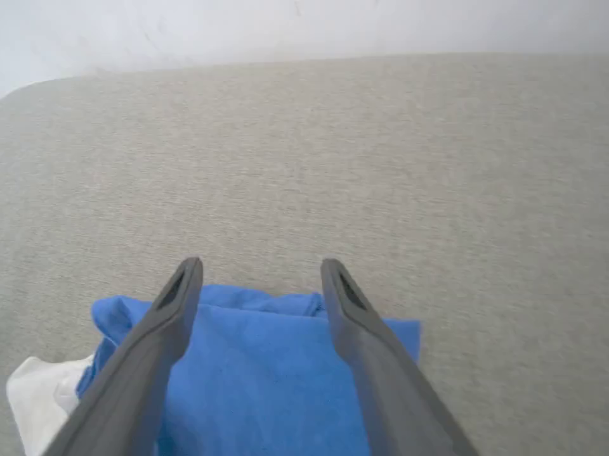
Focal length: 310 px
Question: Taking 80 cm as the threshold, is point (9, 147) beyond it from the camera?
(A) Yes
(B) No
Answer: B

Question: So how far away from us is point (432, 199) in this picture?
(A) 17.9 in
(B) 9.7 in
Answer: B

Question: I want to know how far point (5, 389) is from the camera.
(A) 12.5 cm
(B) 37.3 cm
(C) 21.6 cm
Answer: C

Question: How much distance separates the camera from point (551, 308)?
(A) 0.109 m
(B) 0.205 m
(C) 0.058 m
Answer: B

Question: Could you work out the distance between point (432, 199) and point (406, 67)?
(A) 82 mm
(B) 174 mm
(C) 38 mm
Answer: B

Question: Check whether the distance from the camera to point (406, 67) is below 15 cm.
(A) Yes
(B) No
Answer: B

